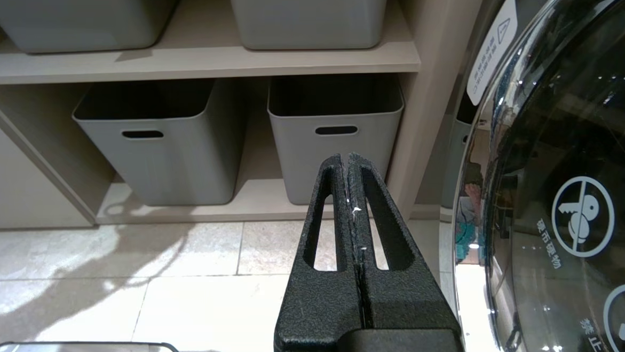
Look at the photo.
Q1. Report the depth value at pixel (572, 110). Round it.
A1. 9 in

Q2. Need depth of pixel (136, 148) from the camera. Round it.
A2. 28 in

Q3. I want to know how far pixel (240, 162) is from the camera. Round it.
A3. 37 in

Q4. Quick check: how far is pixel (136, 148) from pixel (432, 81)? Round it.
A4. 23 in

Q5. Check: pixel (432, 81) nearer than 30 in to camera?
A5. Yes

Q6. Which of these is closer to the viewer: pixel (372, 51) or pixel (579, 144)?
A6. Pixel (579, 144)

